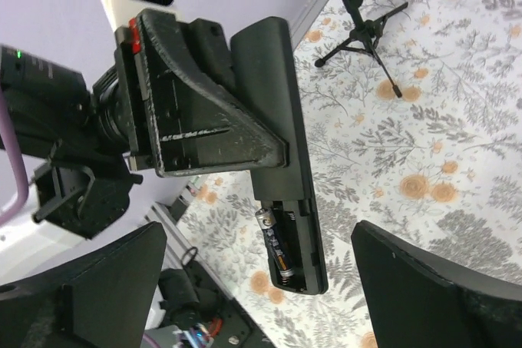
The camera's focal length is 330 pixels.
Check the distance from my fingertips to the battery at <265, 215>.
3.8 centimetres
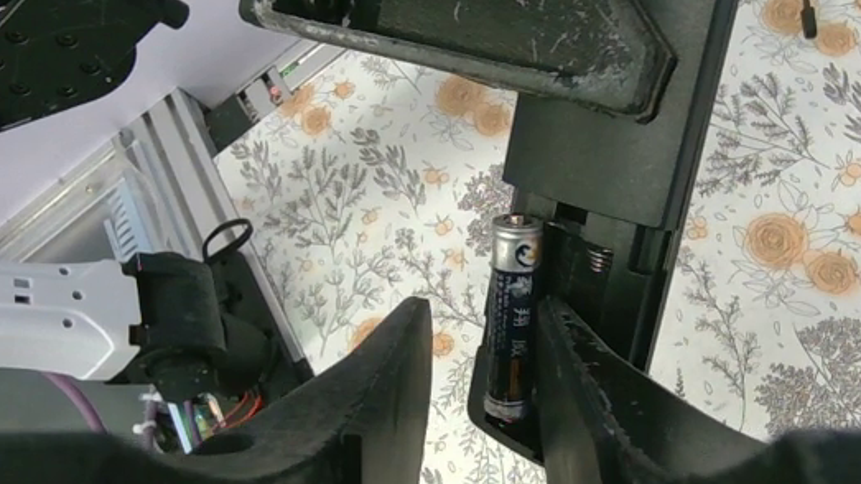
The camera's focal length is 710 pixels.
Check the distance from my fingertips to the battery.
0.9 centimetres
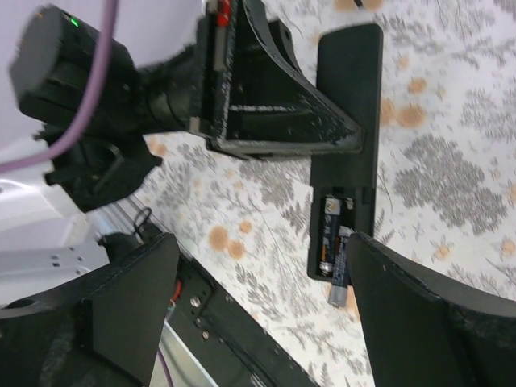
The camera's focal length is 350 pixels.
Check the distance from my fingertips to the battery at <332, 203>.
6.5 centimetres
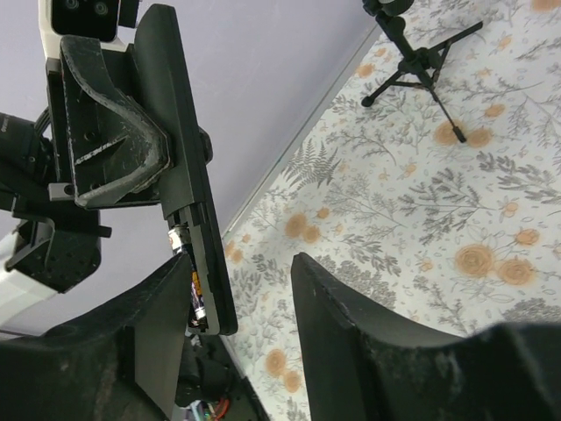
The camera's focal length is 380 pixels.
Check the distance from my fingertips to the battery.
3.6 centimetres
